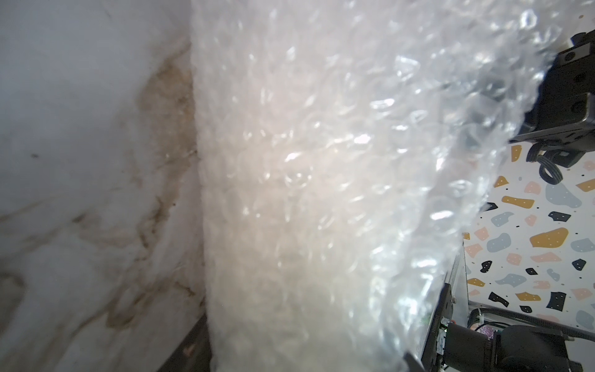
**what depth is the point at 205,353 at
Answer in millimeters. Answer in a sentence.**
The estimated depth of the point at 205,353 from the camera is 64 millimeters.

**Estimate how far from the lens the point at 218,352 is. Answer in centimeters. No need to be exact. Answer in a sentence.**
The point at 218,352 appears at a camera distance of 7 centimeters.

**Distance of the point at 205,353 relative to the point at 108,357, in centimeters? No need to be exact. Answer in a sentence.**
A straight line from the point at 108,357 to the point at 205,353 would be 4 centimeters long.

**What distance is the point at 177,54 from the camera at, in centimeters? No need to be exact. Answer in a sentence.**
In this image, the depth of the point at 177,54 is roughly 9 centimeters.

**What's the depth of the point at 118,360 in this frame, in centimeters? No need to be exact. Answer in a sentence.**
The point at 118,360 has a depth from the camera of 7 centimeters.

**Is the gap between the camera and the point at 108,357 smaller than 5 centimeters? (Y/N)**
N

